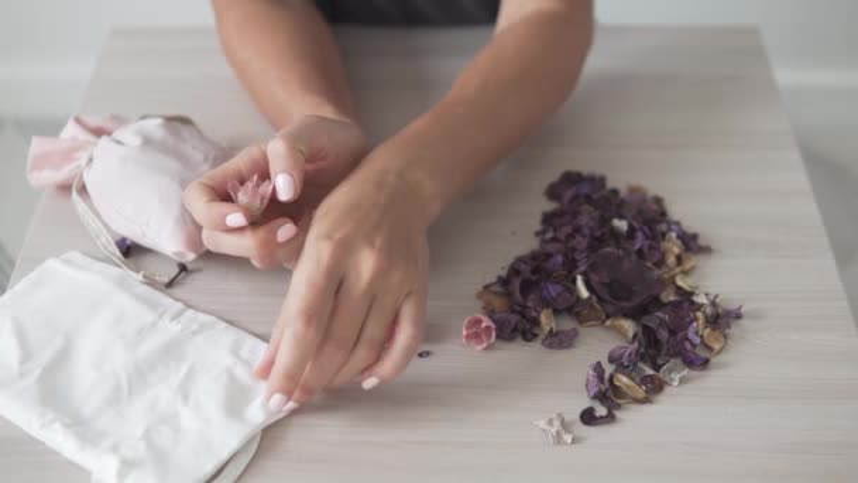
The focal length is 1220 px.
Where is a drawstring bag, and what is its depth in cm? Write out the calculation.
Location: (130, 180)
Opposite edges: (33, 139), (199, 228)
Span in the image = √((199 - 33)² + (228 - 139)²) = 188 px
Physical span ≈ 13.4 cm
Depth = focal length × physical span / span in the image = 1220 × 13.4 / 188 = 87.0 cm
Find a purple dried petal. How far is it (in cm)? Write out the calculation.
Location: (623, 278)
Opposite edges: (587, 267), (661, 291)
Span in the image = √((661 - 587)² + (291 - 267)²) = 78 px
Physical span ≈ 5.2 cm
Depth = focal length × physical span / span in the image = 1220 × 5.2 / 78 = 81.3 cm
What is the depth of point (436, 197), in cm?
86.2
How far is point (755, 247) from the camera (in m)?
0.87
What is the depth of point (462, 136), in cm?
89.6
